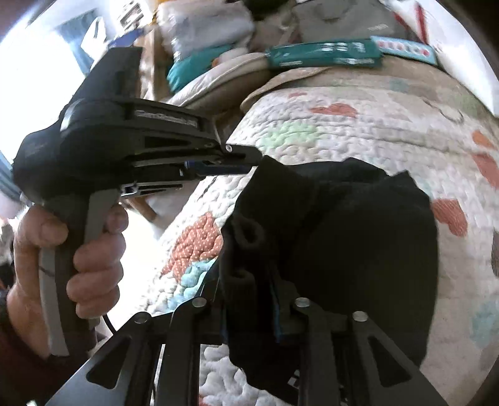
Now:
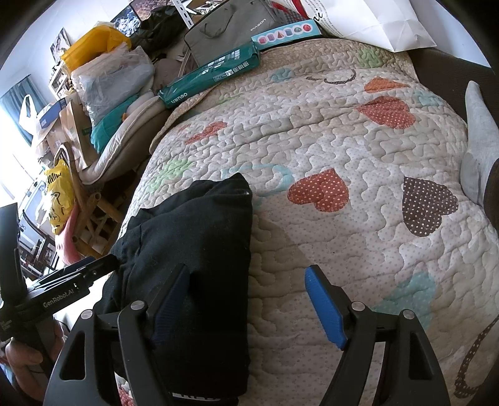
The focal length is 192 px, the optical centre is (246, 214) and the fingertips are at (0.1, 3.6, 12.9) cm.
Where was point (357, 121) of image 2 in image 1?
[470, 166]
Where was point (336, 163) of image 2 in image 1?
[459, 196]
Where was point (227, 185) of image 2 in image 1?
[404, 179]
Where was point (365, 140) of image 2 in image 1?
[475, 186]
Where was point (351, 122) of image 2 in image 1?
[466, 164]
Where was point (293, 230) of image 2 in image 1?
[439, 242]
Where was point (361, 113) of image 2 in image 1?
[473, 160]
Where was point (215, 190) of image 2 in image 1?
[394, 179]
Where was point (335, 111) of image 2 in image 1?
[458, 149]
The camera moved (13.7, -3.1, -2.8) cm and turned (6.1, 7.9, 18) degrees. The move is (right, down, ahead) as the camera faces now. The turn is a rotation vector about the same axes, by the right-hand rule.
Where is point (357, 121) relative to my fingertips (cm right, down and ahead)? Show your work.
In image 1: (470, 166)
Lens distortion: too large to triangulate
Depth: about 20.9 cm
Right of the camera: about 15.2 cm
Down from the camera: about -12.9 cm
From the fingertips = (right, down, depth) - fingertips = (15.2, -12.9, 20.9) - (0.1, 3.6, 12.9) = (15.1, -16.5, 8.0) cm
Would closing now pinch that exact spot? no
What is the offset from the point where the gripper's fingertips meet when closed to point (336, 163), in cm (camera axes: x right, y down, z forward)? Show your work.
In image 1: (459, 196)
Lens distortion: too large to triangulate
Depth: about 19.7 cm
Right of the camera: about 10.3 cm
Down from the camera: about -5.9 cm
From the fingertips = (right, down, depth) - fingertips = (10.3, -5.9, 19.7) - (0.1, 3.6, 12.9) = (10.2, -9.5, 6.8) cm
Would closing now pinch that exact spot? no
